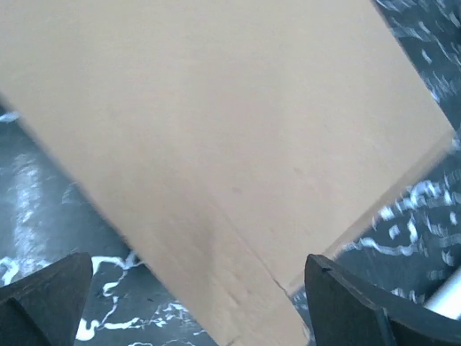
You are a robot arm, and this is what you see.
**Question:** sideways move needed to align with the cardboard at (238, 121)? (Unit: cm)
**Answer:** right: 2.5 centimetres

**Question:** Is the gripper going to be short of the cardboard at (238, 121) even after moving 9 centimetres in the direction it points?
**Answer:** yes

